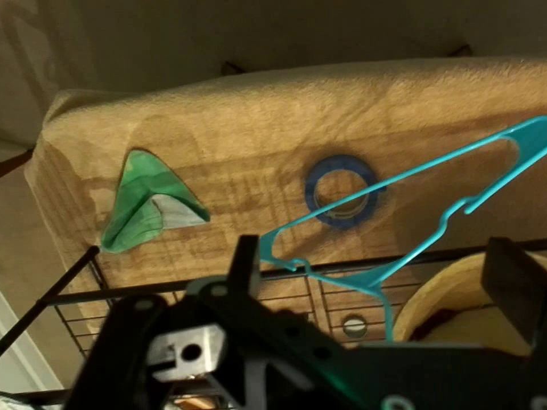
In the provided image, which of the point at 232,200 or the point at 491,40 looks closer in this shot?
the point at 232,200

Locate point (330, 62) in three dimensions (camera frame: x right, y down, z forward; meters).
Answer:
(0.176, -0.438, 1.282)

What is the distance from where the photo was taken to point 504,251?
0.142 meters

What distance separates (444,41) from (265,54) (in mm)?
533

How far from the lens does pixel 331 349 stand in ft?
0.280

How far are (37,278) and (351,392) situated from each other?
2102mm

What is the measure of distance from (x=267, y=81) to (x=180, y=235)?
294mm

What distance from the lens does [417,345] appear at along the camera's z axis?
9.6 centimetres

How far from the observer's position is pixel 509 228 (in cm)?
62.5

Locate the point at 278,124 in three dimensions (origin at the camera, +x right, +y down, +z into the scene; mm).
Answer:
(8, -115, 599)

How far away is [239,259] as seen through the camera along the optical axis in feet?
0.447

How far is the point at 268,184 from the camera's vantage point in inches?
25.41

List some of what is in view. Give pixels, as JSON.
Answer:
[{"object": "blue hanger", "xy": [370, 279]}]

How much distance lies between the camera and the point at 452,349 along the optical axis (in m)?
0.094

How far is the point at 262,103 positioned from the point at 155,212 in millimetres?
244

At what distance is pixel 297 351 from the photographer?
0.278 feet

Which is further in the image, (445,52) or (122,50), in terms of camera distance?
(122,50)

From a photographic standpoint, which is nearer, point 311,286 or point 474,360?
point 474,360
